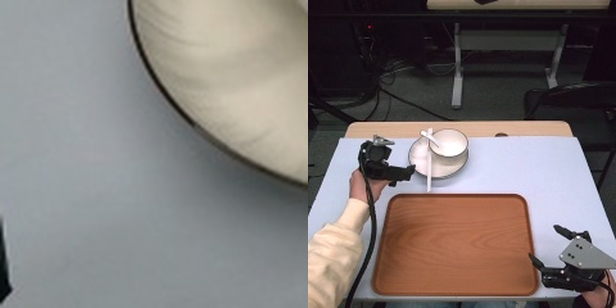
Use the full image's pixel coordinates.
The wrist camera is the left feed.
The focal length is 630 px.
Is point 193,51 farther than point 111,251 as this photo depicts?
Yes

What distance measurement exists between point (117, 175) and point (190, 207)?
0.099ft

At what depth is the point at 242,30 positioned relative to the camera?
0.818ft

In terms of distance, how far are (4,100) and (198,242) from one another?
0.099m

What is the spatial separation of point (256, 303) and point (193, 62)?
9.2 cm

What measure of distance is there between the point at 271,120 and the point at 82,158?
7.1cm

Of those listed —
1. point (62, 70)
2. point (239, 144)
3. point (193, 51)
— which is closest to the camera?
point (239, 144)

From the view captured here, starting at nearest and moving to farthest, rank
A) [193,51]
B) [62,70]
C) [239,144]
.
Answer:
[239,144], [193,51], [62,70]

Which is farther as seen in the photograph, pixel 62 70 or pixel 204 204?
pixel 62 70

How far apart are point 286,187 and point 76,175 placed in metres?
0.076

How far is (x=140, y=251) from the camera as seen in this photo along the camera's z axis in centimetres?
21.8

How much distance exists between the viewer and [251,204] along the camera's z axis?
0.219m

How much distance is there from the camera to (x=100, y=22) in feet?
0.897

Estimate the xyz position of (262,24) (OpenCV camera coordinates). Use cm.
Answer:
(4.4, -5.2, 24.9)

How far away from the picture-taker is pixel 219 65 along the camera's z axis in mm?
241

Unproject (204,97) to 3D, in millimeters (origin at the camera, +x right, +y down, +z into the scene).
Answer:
(19, -20, 228)

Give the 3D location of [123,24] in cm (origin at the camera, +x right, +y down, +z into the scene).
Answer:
(-1.1, -5.4, 27.0)

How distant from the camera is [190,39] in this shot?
0.245 meters

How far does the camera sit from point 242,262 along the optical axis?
8.23 inches

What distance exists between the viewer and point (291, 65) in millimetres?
237

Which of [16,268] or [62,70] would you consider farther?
[62,70]

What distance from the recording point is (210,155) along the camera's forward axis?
231mm

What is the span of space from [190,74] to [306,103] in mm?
44
